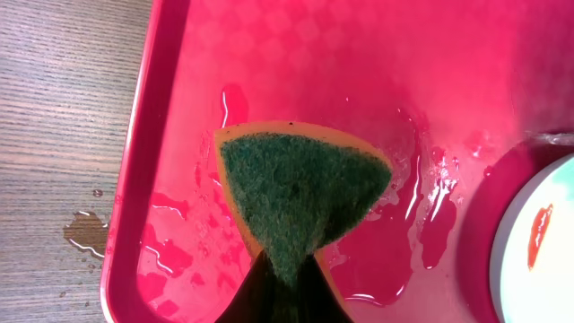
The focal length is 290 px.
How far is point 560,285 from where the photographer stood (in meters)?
0.222

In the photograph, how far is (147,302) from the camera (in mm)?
167

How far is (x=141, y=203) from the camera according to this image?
158 millimetres

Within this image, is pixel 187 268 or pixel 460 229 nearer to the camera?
pixel 187 268

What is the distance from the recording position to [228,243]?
0.568ft

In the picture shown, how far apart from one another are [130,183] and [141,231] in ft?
0.102

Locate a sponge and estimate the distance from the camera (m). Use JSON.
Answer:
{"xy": [300, 192], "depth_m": 0.084}

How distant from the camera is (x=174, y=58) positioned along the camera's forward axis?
0.157 metres

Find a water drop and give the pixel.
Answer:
(85, 234)

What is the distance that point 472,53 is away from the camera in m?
0.192

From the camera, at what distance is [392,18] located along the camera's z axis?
179mm

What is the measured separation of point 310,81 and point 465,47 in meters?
0.109

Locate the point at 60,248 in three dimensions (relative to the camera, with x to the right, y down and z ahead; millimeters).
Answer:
(-125, 47, 158)

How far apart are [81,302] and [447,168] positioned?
24.0 cm

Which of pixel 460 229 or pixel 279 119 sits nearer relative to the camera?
pixel 279 119

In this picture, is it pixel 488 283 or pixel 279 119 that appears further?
pixel 488 283

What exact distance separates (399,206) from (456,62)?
0.336 ft

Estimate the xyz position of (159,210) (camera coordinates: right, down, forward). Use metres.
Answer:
(-0.073, 0.027, 0.164)

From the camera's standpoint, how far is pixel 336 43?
0.175 meters
